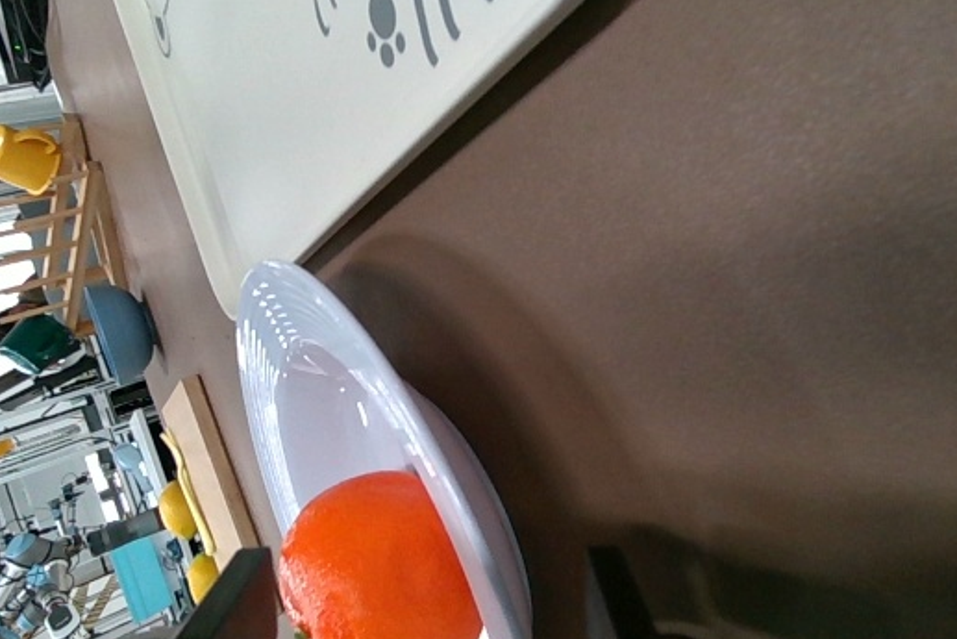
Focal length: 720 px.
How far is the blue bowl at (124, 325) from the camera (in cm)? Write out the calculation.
Physical span ≈ 12.2 cm
Edges: (109, 284), (140, 375)
Span in the image = √((140 - 109)² + (375 - 284)²) = 96 px
Distance = focal length · physical span / span in the image = 720 · 12.2 / 96 = 91.5 cm
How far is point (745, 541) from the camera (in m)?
0.137
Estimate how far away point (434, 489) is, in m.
0.166
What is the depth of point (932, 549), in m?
0.105
